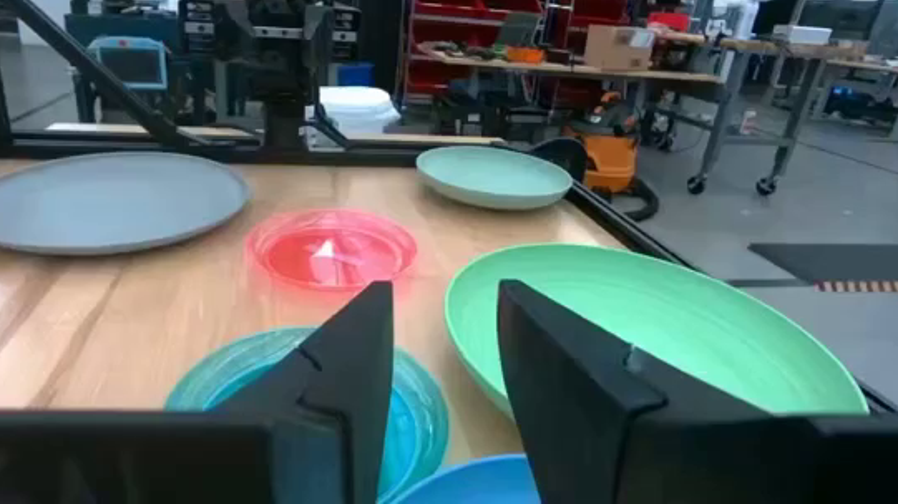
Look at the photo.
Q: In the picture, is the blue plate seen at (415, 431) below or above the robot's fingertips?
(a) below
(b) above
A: a
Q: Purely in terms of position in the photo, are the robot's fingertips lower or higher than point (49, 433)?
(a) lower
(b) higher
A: b
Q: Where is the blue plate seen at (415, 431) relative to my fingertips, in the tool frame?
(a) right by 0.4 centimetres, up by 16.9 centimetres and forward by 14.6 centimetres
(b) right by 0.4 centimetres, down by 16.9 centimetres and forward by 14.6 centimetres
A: b
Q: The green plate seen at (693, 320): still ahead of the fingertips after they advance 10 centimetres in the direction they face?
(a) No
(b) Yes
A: b
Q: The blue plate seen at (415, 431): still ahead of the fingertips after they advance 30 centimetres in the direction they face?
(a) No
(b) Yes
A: a
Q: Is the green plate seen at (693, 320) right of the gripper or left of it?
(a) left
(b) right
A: b
